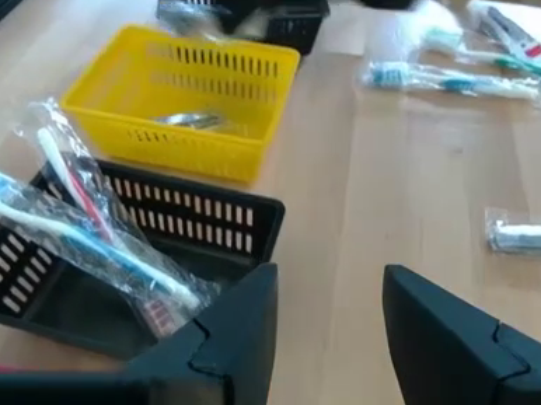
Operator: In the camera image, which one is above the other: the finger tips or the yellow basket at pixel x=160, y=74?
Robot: The yellow basket at pixel x=160, y=74.
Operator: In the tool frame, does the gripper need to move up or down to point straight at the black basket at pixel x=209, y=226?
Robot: Down.
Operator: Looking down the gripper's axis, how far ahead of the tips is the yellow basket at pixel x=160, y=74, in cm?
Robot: 31.8cm.
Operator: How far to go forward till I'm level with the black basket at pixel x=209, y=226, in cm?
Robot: 17.9cm.
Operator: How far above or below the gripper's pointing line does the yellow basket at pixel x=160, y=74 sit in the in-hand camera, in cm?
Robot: 2.7cm up.
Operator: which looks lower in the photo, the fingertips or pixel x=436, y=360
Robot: Pixel x=436, y=360.
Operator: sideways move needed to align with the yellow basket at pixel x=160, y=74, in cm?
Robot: 12.3cm to the left.
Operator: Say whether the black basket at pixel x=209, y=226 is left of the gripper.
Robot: Yes.
